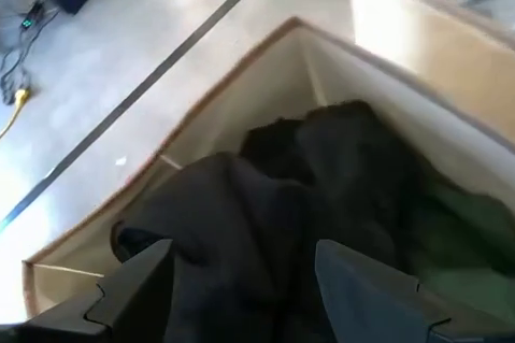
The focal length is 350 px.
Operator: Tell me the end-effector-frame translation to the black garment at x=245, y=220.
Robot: right by 0.6 centimeters, down by 2.9 centimeters, forward by 9.4 centimeters
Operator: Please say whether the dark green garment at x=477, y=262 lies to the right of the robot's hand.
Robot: yes
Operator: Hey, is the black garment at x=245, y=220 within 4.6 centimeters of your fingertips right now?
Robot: no
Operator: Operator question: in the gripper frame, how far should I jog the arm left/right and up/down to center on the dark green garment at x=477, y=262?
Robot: right by 14.6 centimeters, down by 5.4 centimeters
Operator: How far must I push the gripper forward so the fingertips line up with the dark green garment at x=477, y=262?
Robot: 8.6 centimeters
